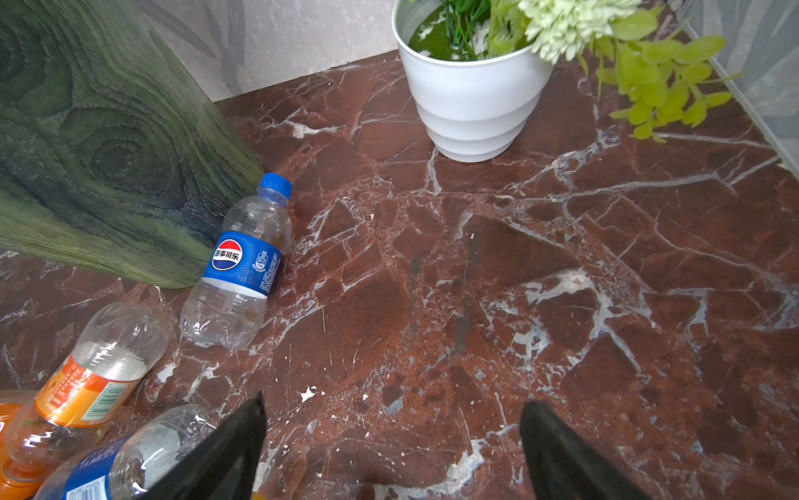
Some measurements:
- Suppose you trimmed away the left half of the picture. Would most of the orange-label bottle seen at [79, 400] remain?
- no
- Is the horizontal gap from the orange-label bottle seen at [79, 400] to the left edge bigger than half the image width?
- no
